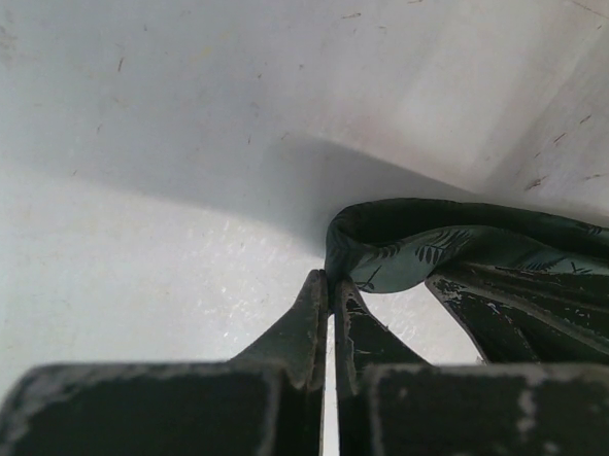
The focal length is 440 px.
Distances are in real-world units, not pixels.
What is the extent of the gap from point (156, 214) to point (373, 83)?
0.076 meters

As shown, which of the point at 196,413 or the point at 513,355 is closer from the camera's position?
the point at 196,413

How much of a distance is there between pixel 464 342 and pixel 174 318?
0.157 m

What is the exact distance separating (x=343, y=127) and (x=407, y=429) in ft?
0.374

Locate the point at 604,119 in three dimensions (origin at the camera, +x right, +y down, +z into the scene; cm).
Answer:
(11.6, -4.2, 16.1)

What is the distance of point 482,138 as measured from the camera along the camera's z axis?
152 millimetres

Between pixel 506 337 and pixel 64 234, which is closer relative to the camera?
pixel 64 234

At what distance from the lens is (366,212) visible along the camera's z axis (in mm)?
156

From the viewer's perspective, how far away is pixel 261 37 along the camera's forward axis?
11.3 cm

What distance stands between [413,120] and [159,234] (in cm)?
8.8

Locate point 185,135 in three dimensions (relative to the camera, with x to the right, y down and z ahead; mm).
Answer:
(-32, -26, 125)

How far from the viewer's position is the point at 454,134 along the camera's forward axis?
147mm

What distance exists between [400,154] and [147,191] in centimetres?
8.0

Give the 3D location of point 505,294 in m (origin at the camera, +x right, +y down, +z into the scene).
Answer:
(0.074, 0.025, 0.157)

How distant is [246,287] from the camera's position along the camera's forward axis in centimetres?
16.8

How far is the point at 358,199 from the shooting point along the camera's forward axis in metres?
0.154

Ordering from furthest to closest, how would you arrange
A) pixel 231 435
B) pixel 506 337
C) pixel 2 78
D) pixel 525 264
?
1. pixel 525 264
2. pixel 506 337
3. pixel 2 78
4. pixel 231 435

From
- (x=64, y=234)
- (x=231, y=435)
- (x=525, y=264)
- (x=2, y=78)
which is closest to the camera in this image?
(x=231, y=435)

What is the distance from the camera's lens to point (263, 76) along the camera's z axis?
120 mm

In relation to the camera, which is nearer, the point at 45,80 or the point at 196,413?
the point at 196,413

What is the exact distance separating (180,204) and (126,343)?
0.066 meters

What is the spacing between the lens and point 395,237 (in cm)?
16.2

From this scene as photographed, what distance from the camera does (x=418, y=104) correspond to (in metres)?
0.136
